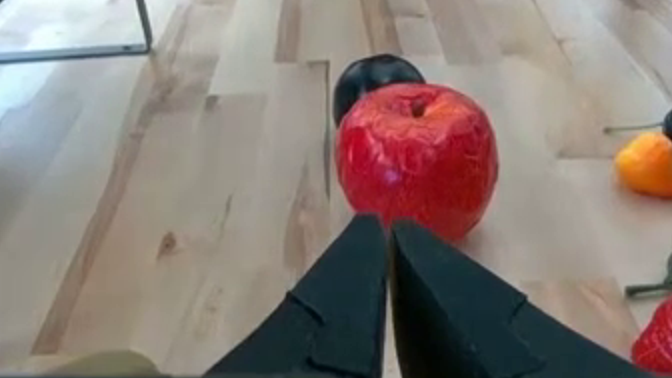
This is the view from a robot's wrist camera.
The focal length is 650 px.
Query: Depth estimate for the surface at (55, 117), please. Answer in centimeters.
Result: 47.5 cm
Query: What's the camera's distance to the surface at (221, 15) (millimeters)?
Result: 590 mm
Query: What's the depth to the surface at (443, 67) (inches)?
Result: 19.6 in
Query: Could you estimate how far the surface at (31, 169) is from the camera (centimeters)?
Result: 42.7 cm
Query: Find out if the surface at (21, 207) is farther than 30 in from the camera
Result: no
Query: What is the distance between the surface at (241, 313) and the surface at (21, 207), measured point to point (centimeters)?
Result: 17.3 cm
